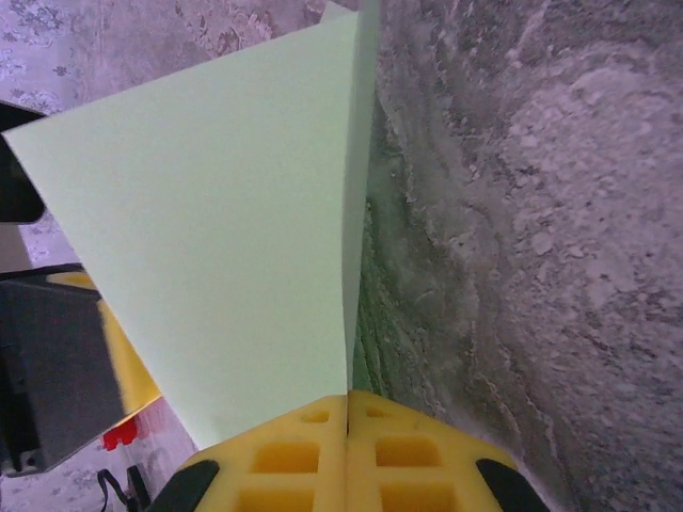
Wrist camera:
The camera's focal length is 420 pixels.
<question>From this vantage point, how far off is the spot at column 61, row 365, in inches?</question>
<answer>~4.8 in</answer>
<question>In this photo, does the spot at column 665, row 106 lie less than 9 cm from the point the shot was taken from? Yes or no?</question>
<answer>Yes</answer>
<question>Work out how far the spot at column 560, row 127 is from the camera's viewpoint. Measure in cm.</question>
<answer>~7.2 cm</answer>
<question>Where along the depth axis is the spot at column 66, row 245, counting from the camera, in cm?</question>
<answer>~55.9 cm</answer>
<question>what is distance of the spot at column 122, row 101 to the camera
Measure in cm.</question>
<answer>~8.5 cm</answer>
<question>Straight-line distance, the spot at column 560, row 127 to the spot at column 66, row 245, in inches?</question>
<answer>~25.1 in</answer>
